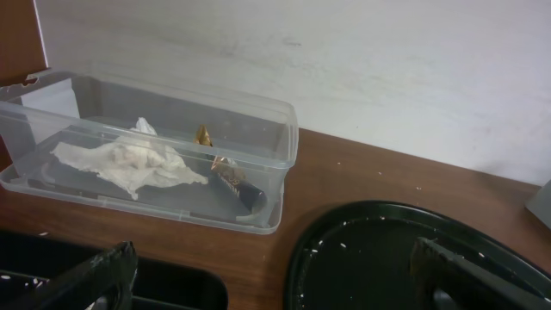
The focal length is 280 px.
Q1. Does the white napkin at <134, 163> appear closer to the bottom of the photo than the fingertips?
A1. No.

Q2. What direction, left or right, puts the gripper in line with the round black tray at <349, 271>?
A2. Right for the round black tray at <349, 271>.

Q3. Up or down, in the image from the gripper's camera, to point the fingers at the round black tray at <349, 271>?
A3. Down, in the image.

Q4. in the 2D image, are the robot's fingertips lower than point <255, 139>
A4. Yes.

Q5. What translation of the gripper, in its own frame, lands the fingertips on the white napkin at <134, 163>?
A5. Shift 6.1 inches left, 2.8 inches down and 7.9 inches forward.

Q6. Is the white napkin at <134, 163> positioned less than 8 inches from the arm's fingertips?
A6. No

